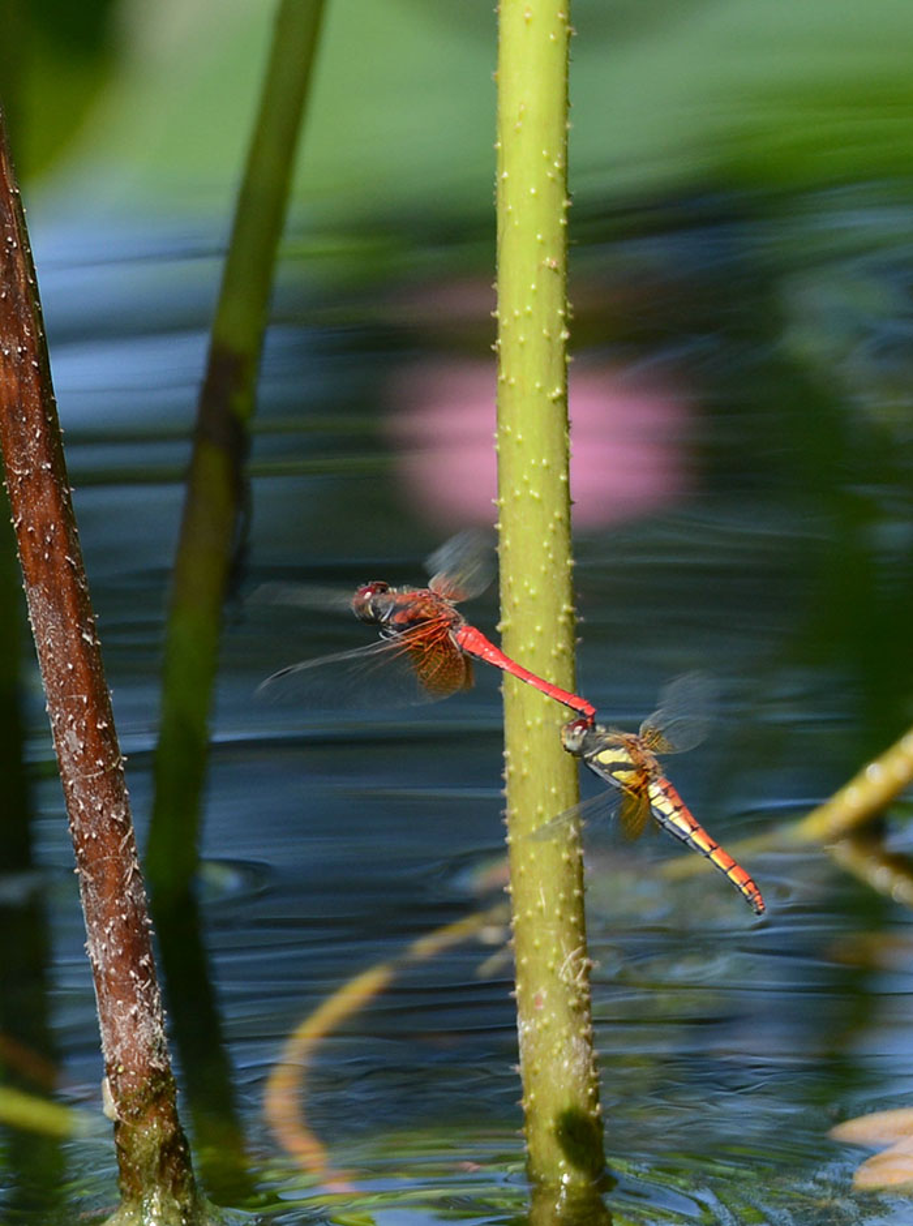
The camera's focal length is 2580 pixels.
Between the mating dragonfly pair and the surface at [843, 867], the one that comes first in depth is the mating dragonfly pair.
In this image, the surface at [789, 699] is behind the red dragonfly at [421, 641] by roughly 15.1 centimetres.
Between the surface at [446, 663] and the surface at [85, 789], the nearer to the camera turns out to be the surface at [85, 789].
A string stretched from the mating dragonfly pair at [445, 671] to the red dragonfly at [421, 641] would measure 0.5 centimetres.
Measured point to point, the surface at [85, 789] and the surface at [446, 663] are 7.0 centimetres apart.
